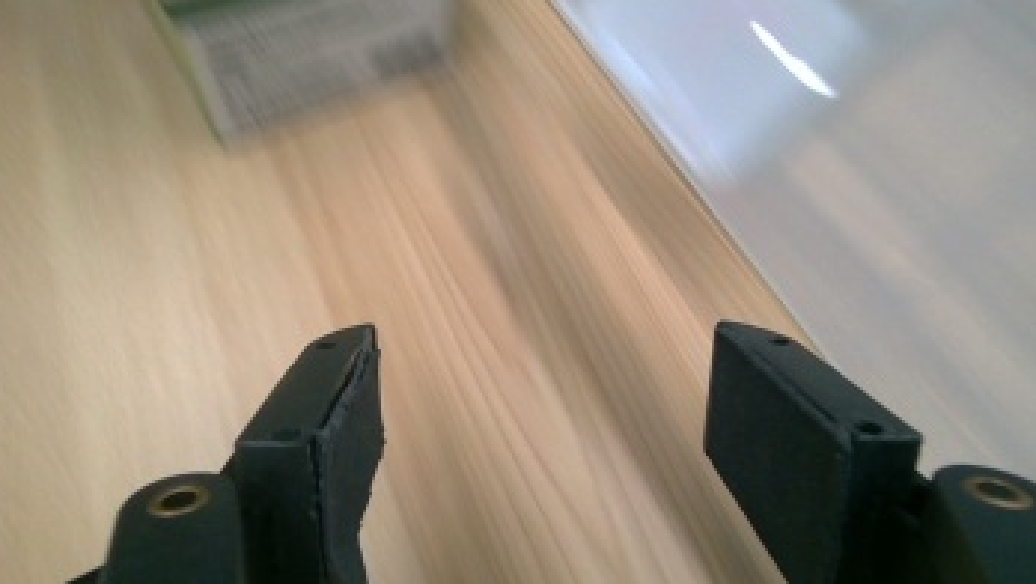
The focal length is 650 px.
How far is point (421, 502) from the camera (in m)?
0.142
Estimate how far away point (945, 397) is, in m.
0.161
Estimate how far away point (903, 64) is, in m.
0.225
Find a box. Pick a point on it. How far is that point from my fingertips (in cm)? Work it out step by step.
Where the fingertips would meet: pixel (544, 362), depth ≈ 11.2 cm
Box: pixel (317, 40), depth ≈ 18.7 cm
Ahead = object depth - fingertip depth = 18.7 - 11.2 = 7.5 cm
Right of the fingertips ≈ -6.0 cm
Down from the fingertips ≈ -8.9 cm
Distance = √(ahead² + right² + down²) = √(7.5² + (-6.0)² + (-8.9)²) = 13.1 cm
